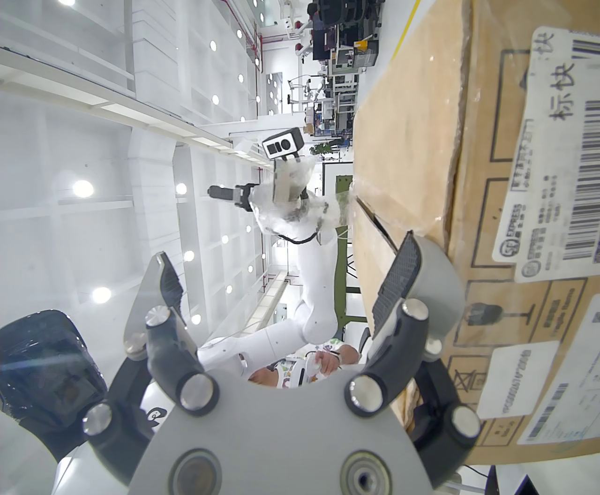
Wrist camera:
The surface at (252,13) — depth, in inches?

230.9 in

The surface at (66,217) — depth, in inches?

106.4 in

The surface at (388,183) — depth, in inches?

6.0 in

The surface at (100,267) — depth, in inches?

120.6 in

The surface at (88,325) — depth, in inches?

110.5 in

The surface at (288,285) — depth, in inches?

268.0 in

